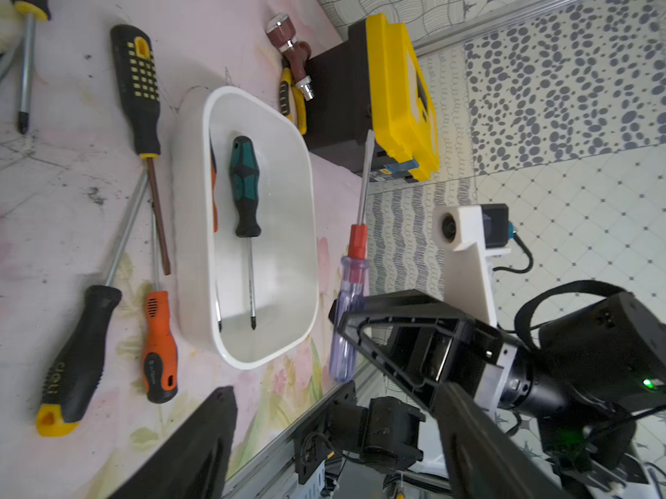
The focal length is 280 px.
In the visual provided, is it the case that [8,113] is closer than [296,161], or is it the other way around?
[8,113]

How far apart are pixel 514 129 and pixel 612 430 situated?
24.01 inches

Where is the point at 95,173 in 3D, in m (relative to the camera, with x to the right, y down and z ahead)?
(-0.182, -0.055, 0.216)

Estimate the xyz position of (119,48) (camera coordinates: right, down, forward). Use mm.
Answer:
(-166, -147, 217)

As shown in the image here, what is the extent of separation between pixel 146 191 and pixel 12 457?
185 millimetres

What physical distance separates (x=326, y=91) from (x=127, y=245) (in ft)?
1.152

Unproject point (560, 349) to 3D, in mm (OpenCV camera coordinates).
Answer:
(165, 68, 203)

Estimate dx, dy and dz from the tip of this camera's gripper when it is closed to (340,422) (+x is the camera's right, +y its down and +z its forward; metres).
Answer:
(0.011, 0.206, 0.350)

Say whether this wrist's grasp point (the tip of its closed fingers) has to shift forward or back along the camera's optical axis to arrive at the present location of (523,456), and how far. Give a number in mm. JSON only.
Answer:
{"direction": "back", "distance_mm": 31}

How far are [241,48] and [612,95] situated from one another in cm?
71.3

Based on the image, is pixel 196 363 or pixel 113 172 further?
pixel 196 363

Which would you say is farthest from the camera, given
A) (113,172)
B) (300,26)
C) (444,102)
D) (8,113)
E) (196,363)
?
(444,102)

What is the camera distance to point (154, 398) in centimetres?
22.9

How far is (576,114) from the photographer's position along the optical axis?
0.578 metres

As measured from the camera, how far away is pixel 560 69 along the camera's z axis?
595 millimetres

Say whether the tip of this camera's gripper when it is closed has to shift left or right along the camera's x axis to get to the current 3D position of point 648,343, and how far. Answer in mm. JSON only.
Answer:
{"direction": "right", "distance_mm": 188}

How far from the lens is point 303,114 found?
45.3 cm

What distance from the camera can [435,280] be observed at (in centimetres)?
71.2

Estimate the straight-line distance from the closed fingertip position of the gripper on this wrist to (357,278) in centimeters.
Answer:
10.0

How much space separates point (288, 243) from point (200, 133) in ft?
0.585

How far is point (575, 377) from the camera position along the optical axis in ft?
0.639

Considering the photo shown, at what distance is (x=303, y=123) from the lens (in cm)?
45.3

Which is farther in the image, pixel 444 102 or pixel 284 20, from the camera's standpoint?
pixel 444 102

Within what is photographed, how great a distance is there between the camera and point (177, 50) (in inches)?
11.02

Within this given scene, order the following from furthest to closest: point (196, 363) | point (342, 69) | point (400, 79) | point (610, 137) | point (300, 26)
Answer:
point (610, 137), point (300, 26), point (342, 69), point (400, 79), point (196, 363)

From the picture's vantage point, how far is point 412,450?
0.389m

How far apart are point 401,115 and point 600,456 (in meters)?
0.387
